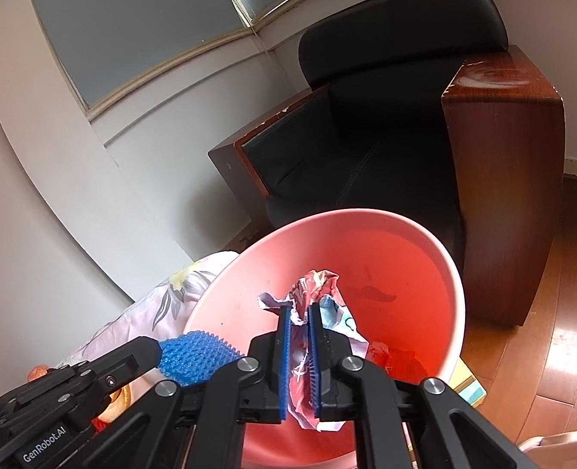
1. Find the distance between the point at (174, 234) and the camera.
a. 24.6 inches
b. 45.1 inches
b
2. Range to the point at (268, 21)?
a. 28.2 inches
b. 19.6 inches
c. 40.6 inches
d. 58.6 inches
c
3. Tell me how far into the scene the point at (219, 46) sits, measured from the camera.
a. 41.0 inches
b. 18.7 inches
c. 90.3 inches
a
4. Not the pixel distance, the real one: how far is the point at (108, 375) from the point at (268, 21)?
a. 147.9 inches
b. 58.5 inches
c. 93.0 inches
b
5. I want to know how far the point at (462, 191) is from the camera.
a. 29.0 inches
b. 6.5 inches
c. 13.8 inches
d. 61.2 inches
c
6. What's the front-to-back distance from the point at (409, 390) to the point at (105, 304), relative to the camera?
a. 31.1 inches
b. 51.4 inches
a
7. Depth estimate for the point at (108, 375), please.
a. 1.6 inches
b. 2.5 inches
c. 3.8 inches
c
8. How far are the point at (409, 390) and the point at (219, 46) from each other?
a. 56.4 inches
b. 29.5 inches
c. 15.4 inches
a
